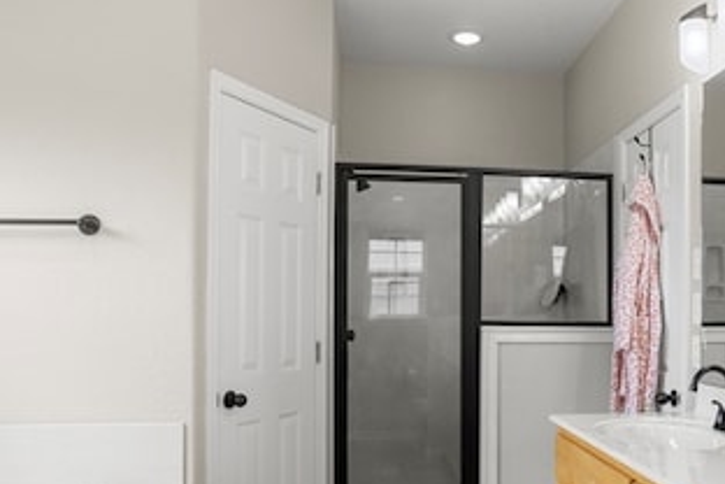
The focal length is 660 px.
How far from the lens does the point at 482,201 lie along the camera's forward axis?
321 cm

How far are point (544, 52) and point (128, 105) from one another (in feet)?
7.66

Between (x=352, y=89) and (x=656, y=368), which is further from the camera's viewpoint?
(x=352, y=89)

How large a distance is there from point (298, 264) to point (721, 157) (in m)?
1.72

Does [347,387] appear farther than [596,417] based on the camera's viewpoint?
Yes

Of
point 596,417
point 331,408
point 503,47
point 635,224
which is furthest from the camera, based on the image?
point 503,47

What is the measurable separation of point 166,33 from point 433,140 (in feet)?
6.44

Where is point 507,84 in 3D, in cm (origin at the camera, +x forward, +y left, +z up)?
(421, -95, 98)

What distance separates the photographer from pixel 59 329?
2472mm

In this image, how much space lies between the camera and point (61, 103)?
2.55 meters

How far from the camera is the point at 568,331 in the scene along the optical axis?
3.01 meters

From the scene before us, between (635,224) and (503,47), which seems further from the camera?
(503,47)

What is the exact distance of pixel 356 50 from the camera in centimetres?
405

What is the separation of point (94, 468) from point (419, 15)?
254cm

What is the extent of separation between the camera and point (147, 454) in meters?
2.39

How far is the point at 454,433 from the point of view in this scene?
3.09 m

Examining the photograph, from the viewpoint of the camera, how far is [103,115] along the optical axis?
8.34ft

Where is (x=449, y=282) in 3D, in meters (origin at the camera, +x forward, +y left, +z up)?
(3.18, -0.44, -0.20)

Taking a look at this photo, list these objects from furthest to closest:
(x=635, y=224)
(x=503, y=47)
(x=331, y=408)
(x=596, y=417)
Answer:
1. (x=503, y=47)
2. (x=331, y=408)
3. (x=635, y=224)
4. (x=596, y=417)

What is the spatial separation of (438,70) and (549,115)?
752 millimetres

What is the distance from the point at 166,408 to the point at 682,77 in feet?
7.20

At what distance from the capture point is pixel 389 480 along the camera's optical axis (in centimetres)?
311

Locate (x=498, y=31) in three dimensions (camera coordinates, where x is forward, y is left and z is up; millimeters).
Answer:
(3604, -754, 1110)
